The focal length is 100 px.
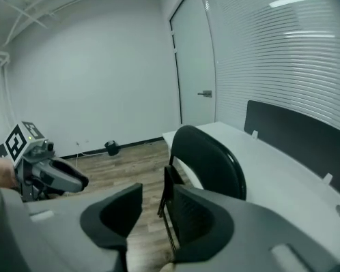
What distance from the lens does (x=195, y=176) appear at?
423 millimetres

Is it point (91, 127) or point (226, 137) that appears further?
point (91, 127)

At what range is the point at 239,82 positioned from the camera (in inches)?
26.31

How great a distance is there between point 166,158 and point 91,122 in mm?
1594

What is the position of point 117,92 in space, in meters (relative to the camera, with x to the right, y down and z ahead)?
(-0.928, -0.782, 1.619)

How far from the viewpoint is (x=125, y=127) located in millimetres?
1906

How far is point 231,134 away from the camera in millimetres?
725

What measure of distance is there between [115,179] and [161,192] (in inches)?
28.10

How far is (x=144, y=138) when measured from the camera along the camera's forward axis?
6.992 feet

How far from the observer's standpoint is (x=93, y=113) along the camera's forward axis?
5.254ft

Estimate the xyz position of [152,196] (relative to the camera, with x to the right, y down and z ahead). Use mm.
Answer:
(-189, 703, 1090)

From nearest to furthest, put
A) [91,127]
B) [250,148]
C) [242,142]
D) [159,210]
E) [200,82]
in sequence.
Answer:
1. [250,148]
2. [242,142]
3. [159,210]
4. [200,82]
5. [91,127]

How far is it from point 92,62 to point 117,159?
184.5cm

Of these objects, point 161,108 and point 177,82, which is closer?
point 177,82

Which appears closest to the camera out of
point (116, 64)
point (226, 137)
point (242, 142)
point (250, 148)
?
point (250, 148)

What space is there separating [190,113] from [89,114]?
184.3 cm

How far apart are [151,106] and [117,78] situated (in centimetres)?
79.8

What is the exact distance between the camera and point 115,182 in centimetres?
125.1

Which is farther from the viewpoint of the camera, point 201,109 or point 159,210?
point 201,109

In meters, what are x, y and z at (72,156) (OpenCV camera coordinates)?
(-2.186, 0.470, 1.715)

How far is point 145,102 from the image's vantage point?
184.7cm

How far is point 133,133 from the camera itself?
2.020 metres

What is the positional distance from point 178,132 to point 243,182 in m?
0.329
